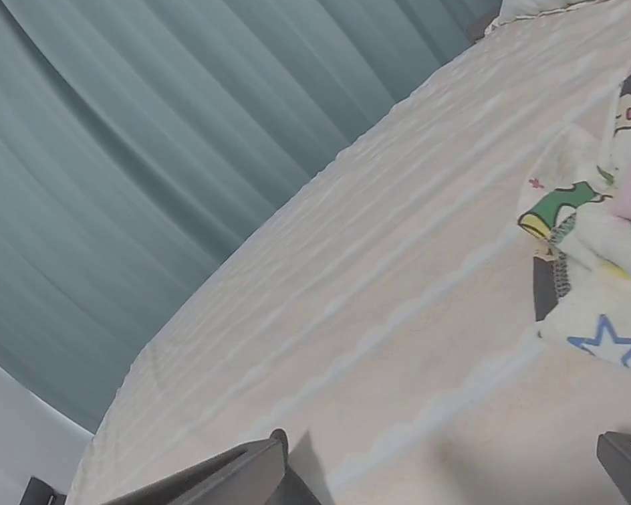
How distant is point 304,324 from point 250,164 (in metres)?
1.077

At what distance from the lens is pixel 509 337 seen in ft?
0.436

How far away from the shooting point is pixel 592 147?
131mm

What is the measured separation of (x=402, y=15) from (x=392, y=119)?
60.4cm

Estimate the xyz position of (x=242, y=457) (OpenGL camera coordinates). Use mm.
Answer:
(-20, -49, -79)

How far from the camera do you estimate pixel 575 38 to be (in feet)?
1.075

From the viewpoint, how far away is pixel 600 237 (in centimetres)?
9.3

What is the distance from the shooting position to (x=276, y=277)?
50.3 centimetres

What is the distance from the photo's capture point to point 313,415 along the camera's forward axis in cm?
20.8

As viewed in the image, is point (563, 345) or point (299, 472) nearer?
point (563, 345)

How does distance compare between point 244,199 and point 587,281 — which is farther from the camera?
point 244,199

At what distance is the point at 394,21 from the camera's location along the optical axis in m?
1.068

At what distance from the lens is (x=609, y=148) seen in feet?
0.341

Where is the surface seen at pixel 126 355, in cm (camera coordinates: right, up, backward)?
(-100.0, -50.3, -174.5)

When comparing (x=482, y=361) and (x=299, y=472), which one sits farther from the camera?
(x=299, y=472)

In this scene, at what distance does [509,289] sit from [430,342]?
0.163 ft

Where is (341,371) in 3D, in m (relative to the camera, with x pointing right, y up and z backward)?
(0.015, -0.076, -0.218)

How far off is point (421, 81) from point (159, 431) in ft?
4.095

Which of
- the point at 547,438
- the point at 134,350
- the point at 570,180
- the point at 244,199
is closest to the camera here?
the point at 547,438

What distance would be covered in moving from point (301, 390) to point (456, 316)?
12.8 centimetres

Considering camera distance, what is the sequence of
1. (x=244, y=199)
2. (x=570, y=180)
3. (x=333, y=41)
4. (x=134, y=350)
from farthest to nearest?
(x=134, y=350)
(x=244, y=199)
(x=333, y=41)
(x=570, y=180)

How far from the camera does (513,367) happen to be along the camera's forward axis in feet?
0.397

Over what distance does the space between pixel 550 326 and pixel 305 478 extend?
5.99 inches
